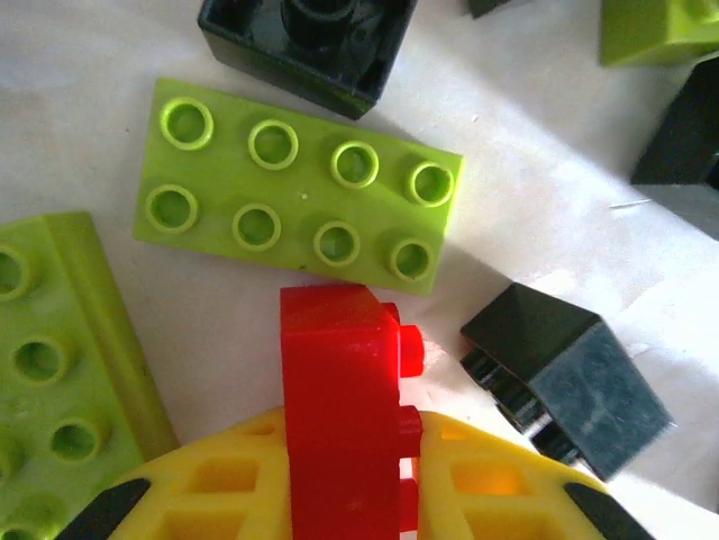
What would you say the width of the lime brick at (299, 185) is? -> 30 millimeters
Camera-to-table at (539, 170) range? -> 107 millimeters
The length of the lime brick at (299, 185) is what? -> 62 millimeters
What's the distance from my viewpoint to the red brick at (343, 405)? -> 70 millimeters
